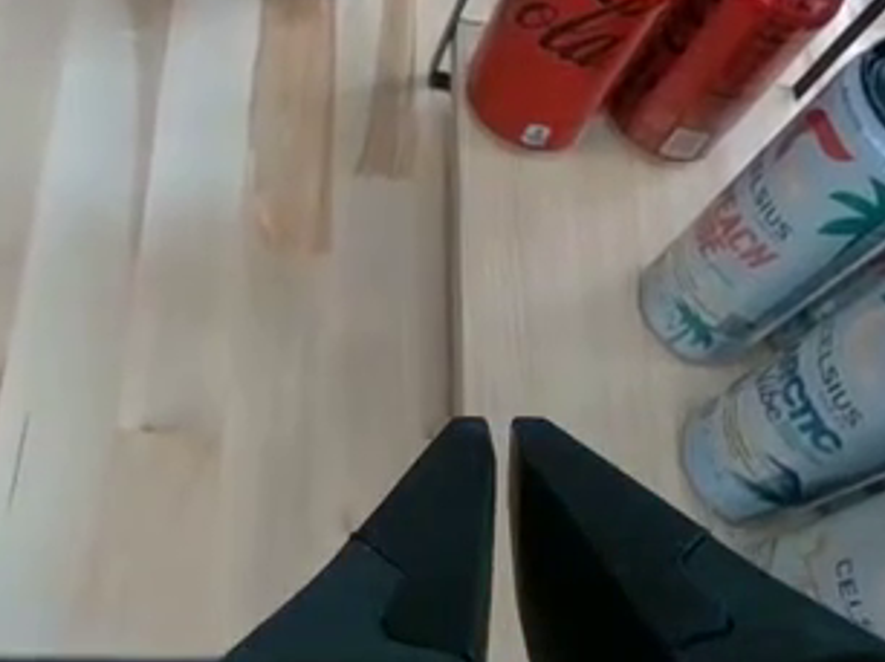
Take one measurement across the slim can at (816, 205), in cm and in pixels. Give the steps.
Physical size ~ 5.2 cm
Edges: (770, 143), (858, 262)
Size in the image = sqrt((858 - 770)**2 + (262 - 143)**2) = 148 px
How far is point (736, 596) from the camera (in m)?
0.065
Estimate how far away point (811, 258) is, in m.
0.336
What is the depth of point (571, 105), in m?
0.415
